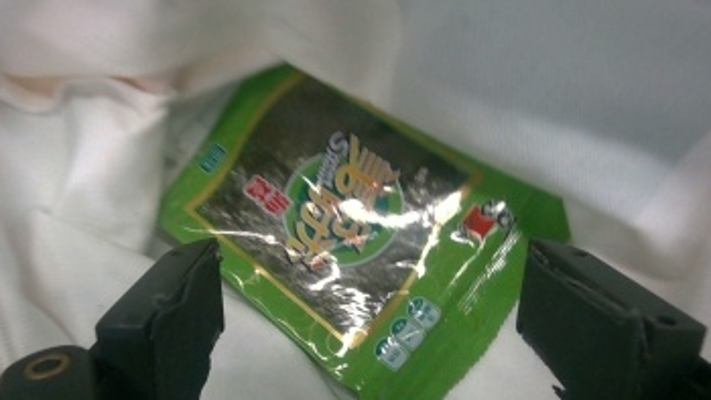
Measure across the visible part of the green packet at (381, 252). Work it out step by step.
Physical size ~ 14.8 cm
Endpoints: (213, 131), (495, 334)
Size in the image = sqrt((495 - 213)**2 + (334 - 131)**2) = 347 px
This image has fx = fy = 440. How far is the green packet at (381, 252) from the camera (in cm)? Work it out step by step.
Distance from the camera = focal length * physical size / size in the image = 440 * 14.8 / 347 = 18.8 cm
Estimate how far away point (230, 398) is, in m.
0.158
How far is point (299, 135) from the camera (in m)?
0.195
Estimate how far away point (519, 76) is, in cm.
13.5
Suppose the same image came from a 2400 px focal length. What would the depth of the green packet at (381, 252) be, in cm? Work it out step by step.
Distance from the camera = focal length * physical size / size in the image = 2400 * 14.8 / 347 = 102.4 cm
